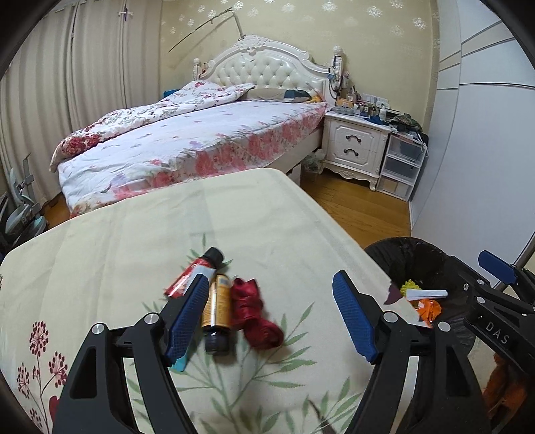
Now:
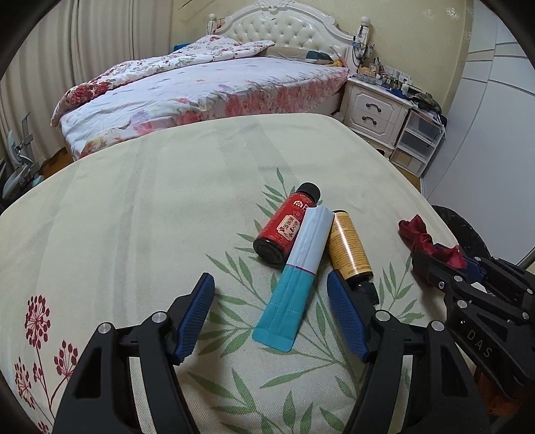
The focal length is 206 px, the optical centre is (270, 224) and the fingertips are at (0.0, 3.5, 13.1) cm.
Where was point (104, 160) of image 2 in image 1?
[87, 223]
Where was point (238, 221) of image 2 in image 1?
[165, 279]
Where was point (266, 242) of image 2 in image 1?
[170, 297]
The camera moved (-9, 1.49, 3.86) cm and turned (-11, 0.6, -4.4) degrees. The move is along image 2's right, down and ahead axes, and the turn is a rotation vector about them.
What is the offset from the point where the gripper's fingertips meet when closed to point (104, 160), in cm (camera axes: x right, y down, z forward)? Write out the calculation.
Same point in image 1: (87, 223)
Lens distortion: too large to triangulate
Depth by eye ≈ 20.0 cm
Right of the camera ≈ -22.6 cm
Down from the camera ≈ -8.7 cm
Offset = (right, down, depth) - fingertips = (-22.6, -8.7, 20.0) - (0.0, 3.5, 13.1) = (-22.6, -12.2, 6.9) cm
Between the fingers? no
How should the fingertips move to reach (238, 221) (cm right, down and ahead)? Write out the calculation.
Same point in image 1: (165, 279)
Lens distortion: too large to triangulate
Depth by eye ≈ 15.6 cm
Right of the camera = (x - centre x) * depth / focal length = (238 - 270) * 15.6 / 206 = -2.4 cm
Down from the camera = (y - centre y) * depth / focal length = (221 - 224) * 15.6 / 206 = -0.2 cm
Offset = (right, down, depth) - fingertips = (-2.4, -0.2, 15.6) - (0.0, 3.5, 13.1) = (-2.4, -3.7, 2.5) cm
Between the fingers? no
